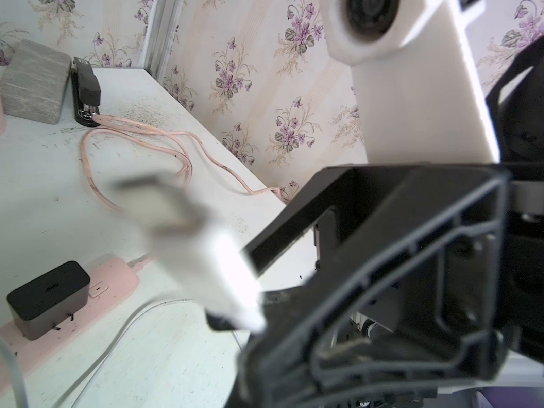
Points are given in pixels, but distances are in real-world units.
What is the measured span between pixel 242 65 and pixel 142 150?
0.32m

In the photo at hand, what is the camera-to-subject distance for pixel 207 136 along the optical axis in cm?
57.6

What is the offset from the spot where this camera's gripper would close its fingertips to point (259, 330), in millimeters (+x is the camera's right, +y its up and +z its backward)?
(-3, 18, 34)

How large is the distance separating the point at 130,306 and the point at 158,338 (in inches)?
1.98

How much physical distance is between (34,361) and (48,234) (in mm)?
140

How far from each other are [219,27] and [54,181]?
0.48 meters

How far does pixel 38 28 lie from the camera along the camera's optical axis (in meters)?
0.41

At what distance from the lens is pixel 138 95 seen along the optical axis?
20.64 inches

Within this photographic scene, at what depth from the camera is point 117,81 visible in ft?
1.67

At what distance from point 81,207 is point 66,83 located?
230 millimetres

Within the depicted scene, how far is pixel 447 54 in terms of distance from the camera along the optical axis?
0.245 feet

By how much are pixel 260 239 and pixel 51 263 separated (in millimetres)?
314

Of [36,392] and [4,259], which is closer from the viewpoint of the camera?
[36,392]

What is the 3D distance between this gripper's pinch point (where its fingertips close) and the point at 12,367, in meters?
0.25

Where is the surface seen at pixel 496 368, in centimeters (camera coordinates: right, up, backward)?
(6.8, -4.7, -7.0)

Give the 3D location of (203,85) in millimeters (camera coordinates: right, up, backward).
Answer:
(-191, 311, -635)

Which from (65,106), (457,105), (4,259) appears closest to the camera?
(457,105)

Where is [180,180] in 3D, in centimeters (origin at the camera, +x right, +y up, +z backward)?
(-17.7, 4.2, -44.2)

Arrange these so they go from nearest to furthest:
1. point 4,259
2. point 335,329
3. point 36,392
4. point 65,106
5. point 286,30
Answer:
point 335,329, point 36,392, point 4,259, point 65,106, point 286,30

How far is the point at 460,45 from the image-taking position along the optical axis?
0.237 ft

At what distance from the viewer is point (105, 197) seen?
343mm

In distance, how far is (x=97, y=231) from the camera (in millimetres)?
309

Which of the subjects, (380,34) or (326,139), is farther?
(326,139)

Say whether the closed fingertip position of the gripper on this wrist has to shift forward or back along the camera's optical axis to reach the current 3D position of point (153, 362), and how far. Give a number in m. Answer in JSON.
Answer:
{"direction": "forward", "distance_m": 0.167}

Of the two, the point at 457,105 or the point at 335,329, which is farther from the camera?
the point at 457,105

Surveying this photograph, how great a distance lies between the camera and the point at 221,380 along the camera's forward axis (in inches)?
11.40

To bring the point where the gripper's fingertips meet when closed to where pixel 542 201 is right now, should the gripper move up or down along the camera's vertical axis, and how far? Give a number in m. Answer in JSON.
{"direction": "up", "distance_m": 0.050}
